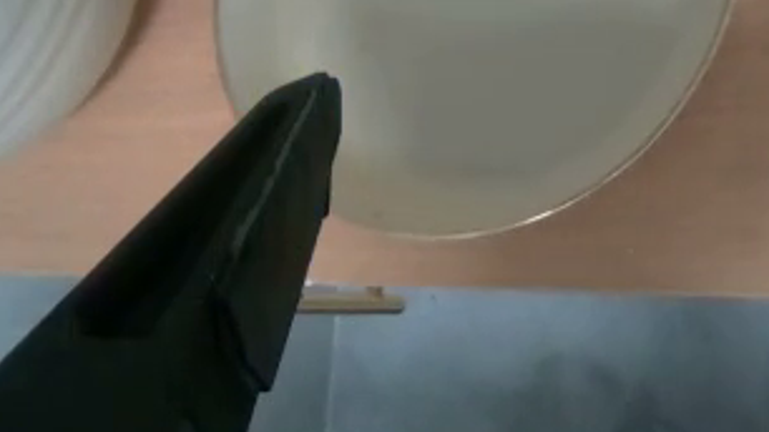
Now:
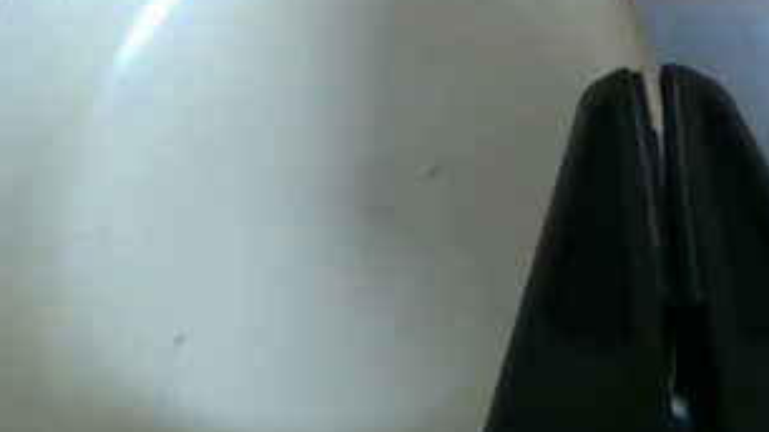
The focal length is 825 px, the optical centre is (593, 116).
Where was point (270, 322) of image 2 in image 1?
out of view
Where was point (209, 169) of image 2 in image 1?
out of view
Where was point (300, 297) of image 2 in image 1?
out of view
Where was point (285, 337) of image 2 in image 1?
out of view
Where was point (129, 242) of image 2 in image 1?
out of view
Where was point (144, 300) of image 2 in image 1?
out of view
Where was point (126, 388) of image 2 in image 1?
out of view
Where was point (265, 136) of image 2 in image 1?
out of view
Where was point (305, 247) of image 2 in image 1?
out of view
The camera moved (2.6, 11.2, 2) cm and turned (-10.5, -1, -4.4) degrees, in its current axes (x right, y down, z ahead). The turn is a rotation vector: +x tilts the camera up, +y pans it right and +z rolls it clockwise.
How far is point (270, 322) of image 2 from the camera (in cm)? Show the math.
Match in image 1: out of view, so can't triangulate
Depth by eye ≈ 18.7 cm
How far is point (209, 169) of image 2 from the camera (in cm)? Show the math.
Match in image 1: out of view, so can't triangulate
Depth by eye ≈ 19.2 cm
